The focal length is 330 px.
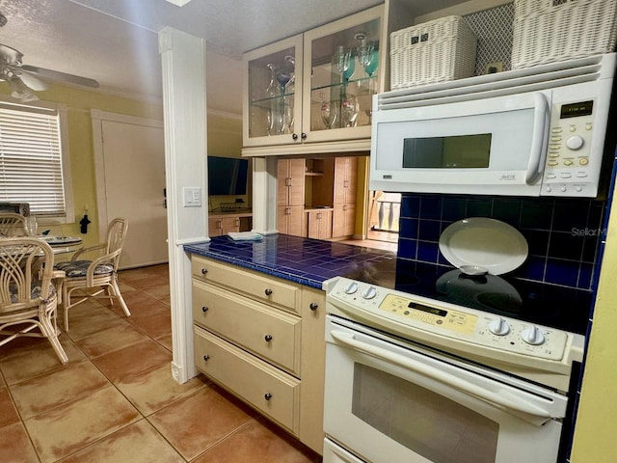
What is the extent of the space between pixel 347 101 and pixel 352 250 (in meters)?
0.78

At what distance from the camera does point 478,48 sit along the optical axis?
1334 mm

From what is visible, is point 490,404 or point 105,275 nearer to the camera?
point 490,404

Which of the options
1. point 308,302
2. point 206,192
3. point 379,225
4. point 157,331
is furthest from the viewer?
point 379,225

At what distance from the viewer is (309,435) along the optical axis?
1.43 metres

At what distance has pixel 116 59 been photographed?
9.59 ft

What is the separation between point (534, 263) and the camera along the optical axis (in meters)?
1.30

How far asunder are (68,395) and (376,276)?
190 centimetres

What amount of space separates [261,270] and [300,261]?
19 centimetres

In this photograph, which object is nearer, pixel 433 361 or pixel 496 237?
pixel 433 361

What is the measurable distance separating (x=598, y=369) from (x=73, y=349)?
295cm

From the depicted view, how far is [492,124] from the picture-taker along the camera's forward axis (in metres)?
1.03

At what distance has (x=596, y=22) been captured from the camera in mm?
886

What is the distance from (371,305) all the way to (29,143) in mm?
4290

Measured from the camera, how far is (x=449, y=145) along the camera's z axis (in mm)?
1131

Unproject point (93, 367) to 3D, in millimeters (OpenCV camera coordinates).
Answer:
(-1420, 903, 2184)

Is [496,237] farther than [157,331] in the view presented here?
No

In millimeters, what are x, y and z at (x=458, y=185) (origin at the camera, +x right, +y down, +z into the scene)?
(508, -155, 1118)

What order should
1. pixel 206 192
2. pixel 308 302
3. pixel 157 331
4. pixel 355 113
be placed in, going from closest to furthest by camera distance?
pixel 308 302 < pixel 355 113 < pixel 206 192 < pixel 157 331

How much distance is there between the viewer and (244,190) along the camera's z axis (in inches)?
213

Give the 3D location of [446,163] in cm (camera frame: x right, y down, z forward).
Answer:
(48, -24, 114)

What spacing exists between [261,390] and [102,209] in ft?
11.6

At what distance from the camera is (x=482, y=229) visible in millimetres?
1389
